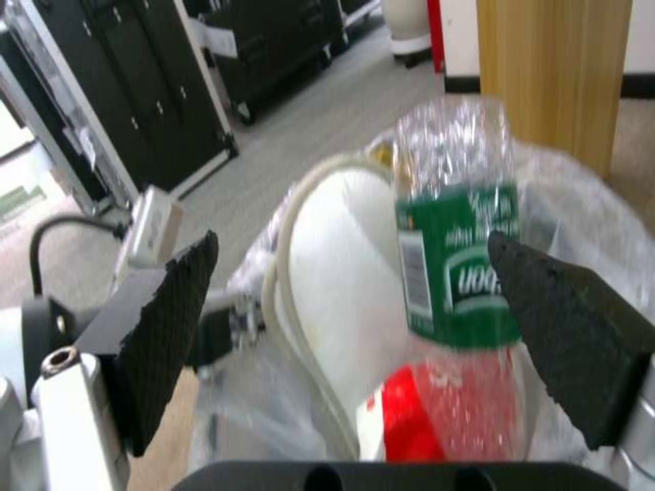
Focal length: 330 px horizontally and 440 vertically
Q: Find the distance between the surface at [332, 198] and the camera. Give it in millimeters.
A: about 191 millimeters
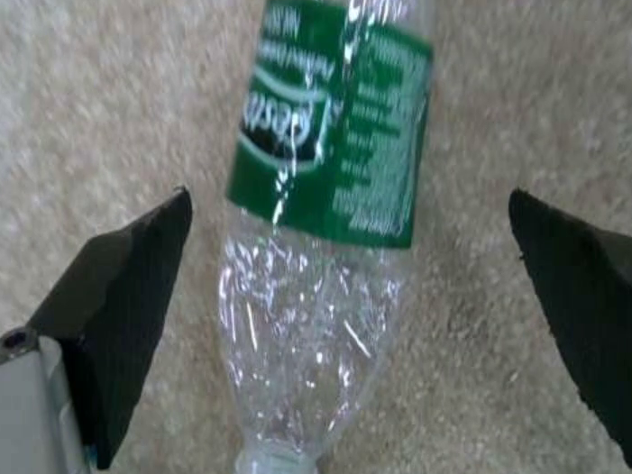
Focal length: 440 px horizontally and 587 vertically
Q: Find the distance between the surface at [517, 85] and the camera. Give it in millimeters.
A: about 194 millimeters
